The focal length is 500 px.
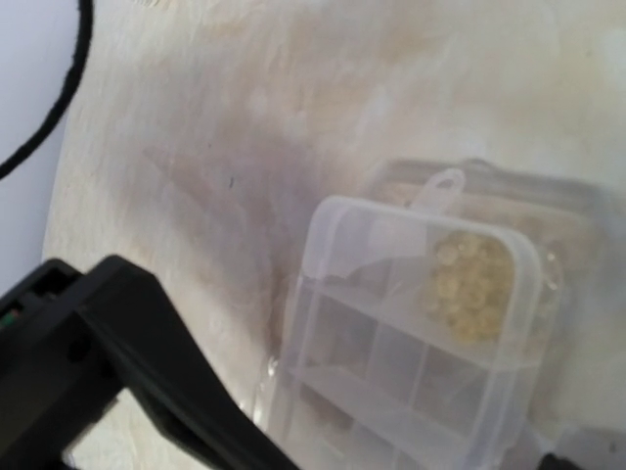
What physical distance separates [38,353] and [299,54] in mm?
144

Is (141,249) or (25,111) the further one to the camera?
(25,111)

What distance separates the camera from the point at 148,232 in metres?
0.308

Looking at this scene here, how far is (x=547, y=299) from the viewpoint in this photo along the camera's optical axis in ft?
0.335

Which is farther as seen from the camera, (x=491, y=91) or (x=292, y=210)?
(x=292, y=210)

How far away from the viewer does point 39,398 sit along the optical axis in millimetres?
118

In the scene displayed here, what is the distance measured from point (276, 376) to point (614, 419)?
0.118 meters

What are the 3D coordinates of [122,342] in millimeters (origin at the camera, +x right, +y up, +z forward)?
(-45, -26, 116)

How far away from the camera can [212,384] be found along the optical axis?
11.6 centimetres

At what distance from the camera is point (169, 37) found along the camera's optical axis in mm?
332

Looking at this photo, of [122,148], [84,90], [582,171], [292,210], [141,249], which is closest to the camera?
[582,171]

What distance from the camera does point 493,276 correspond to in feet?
0.370

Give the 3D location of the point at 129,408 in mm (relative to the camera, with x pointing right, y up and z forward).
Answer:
(-114, -111, 300)

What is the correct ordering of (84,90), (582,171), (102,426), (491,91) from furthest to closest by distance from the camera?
(84,90) > (102,426) > (491,91) > (582,171)

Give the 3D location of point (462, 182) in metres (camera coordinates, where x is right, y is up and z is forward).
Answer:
(0.039, 0.014, 0.124)

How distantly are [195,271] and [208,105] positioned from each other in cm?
8.8

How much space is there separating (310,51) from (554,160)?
0.113 metres

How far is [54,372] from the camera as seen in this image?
0.120m

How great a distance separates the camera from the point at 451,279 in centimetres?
12.2

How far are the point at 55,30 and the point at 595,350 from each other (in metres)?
0.784

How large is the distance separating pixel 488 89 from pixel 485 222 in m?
0.034

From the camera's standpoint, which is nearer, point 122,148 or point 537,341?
point 537,341

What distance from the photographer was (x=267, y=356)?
184 mm
